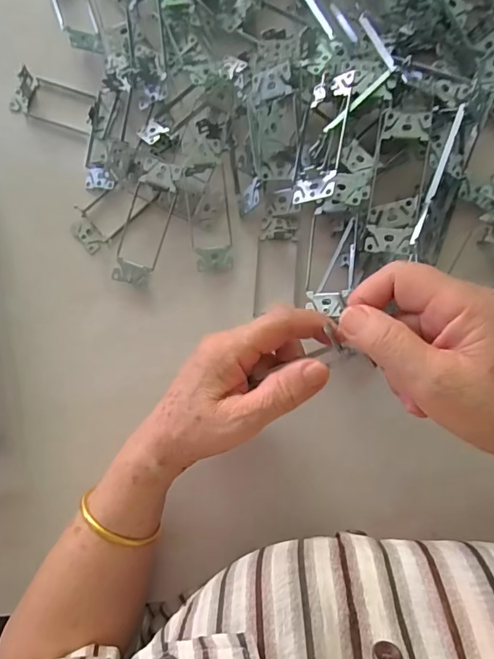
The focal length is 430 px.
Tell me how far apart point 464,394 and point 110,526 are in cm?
24.1

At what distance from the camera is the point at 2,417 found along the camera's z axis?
0.37 meters

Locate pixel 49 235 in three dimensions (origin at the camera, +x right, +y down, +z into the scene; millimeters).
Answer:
(-186, -85, 397)

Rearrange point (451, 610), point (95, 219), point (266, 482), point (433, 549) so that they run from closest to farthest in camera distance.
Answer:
point (451, 610) < point (433, 549) < point (266, 482) < point (95, 219)

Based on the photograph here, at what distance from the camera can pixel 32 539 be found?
0.37 metres

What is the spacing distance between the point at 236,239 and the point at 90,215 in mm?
139

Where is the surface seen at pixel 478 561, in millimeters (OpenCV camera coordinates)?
(118, 121, 224)

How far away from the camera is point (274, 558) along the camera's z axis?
0.24 metres

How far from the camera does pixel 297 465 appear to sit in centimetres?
37.0

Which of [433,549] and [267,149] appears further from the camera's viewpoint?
[267,149]

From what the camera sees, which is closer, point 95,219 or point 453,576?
point 453,576

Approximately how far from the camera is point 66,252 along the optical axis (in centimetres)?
39.5

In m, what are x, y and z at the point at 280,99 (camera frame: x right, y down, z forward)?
(0.023, -0.176, 0.366)

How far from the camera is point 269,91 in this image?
369 mm

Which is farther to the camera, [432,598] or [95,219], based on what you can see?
[95,219]

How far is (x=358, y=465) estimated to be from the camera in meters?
0.37

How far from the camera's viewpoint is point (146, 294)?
39.2cm

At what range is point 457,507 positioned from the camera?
0.36 m

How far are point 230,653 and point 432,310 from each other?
0.672 feet

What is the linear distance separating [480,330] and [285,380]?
104 millimetres

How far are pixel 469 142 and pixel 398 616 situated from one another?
1.135ft

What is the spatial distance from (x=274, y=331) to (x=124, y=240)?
187mm

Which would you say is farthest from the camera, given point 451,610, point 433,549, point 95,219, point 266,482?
point 95,219
